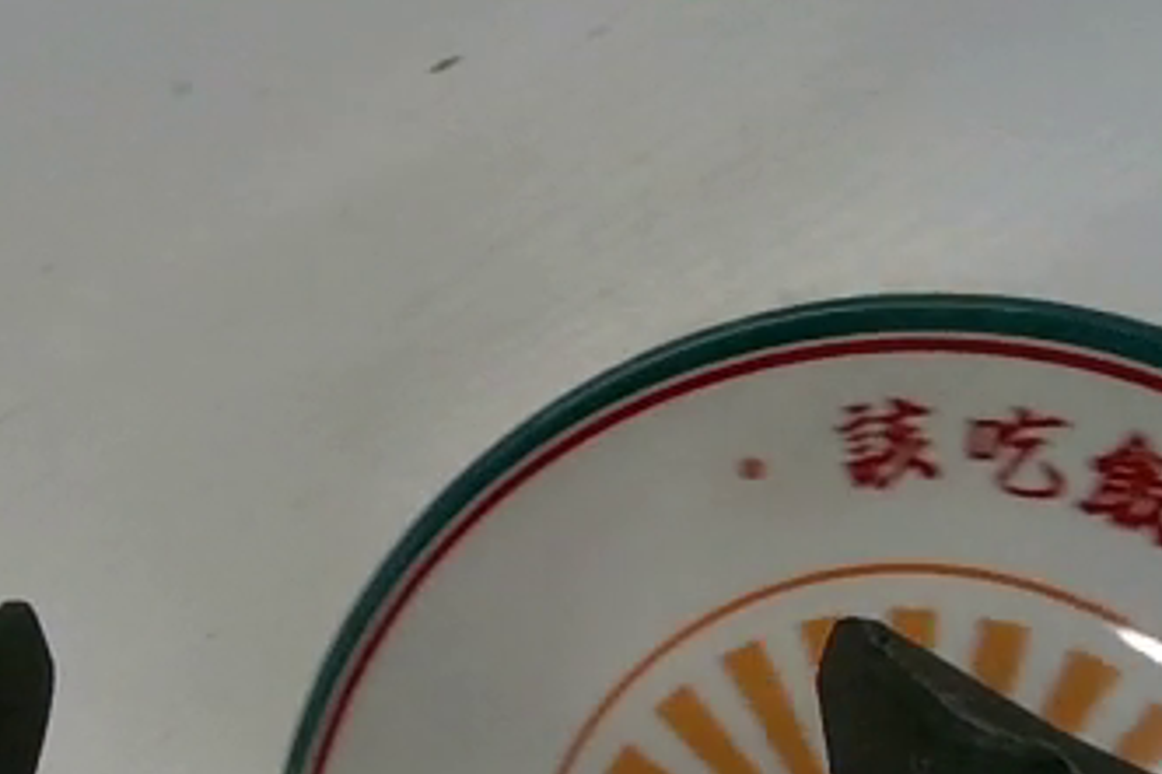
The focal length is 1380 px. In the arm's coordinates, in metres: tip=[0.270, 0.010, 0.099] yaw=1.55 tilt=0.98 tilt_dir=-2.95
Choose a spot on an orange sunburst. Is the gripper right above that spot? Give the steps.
Orange sunburst: at (1002, 653)
Where the gripper would land: (591, 629)
Gap right in the image ~ 0.063 m
Gap up in the image ~ -0.003 m
Image right, in the arm's axes = (cos(yaw), sin(yaw)) = (cos(1.55), sin(1.55)) = (0.021, 1.000)
Image up, in the arm's axes = (-sin(yaw), cos(yaw)) = (-1.000, 0.021)
Move = gap right * image right + gap up * image up = 0.063 * (0.021, 1.000) + (-0.003) * (-1.000, 0.021) = (0.004, 0.063) m
Goal = tip + move = (0.270, 0.010) + (0.004, 0.063) = (0.274, 0.073) m
Distance to move = sqrt(0.004**2 + 0.063**2) = 0.063 m
Lined up (within 0.02 m)? 0.063 >= 0.02, so no
